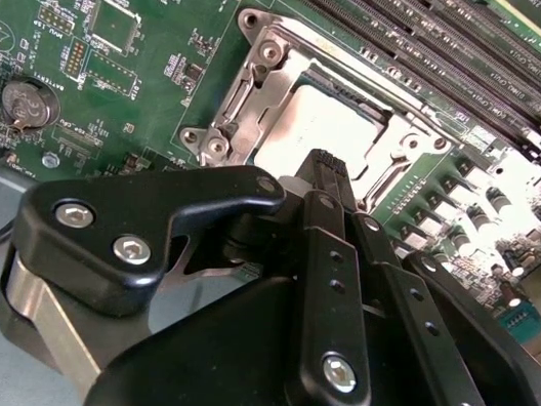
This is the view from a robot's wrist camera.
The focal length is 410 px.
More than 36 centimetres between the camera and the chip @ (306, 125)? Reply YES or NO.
NO

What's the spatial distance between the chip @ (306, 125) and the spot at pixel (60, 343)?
roughly 12.2 centimetres

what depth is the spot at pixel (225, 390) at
roughly 6.1 centimetres

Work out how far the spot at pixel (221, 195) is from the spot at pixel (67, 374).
roughly 5.0 centimetres

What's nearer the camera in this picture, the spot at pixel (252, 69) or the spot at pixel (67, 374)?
the spot at pixel (67, 374)

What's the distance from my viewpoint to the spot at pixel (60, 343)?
roughly 7.0 centimetres

